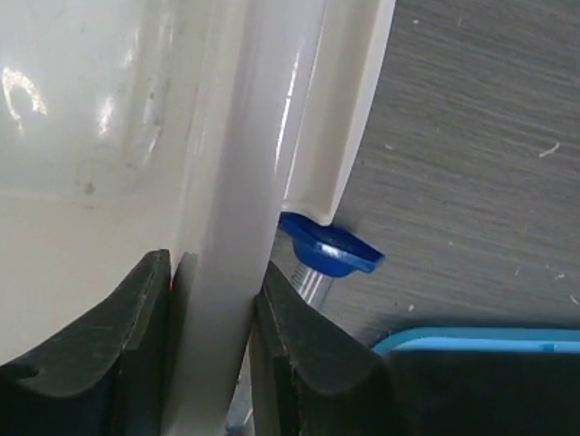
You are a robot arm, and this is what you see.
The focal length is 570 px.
Depth of the surface at (554, 333) from the viewer? Roughly is fine. Reply in plain English.
Roughly 347 mm from the viewpoint.
Work out how far the surface at (410, 160) is from the camera's viewpoint. Roughly is fine. Reply in plain English.
Its depth is about 311 mm.
Find the depth of the surface at (246, 54). Roughly is fine. Reply in plain English.
99 mm, roughly.
So which is further, the surface at (243, 229) or the surface at (395, 252)? Reply in plain English.
the surface at (395, 252)
Give the 3D distance separating the surface at (554, 333) and the surface at (246, 54). Roughly is fine. Reply in plain English.
I get 309 mm.
Compute the depth of the surface at (478, 89) in camera coordinates. Roughly is fine. Reply in plain English.
Maybe 309 mm.
How distant is the surface at (243, 229) from the surface at (478, 89)? Roughly is fine. Reply in plain English.
Best guess: 237 mm.
